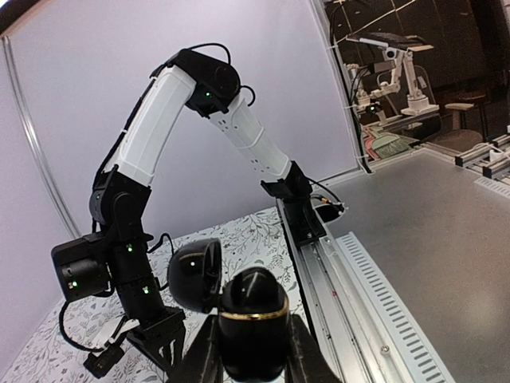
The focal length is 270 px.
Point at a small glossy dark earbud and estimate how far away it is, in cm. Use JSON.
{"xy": [194, 274], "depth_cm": 9.1}
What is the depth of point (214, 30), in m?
0.682
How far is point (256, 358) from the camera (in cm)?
6.8
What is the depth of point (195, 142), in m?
0.778
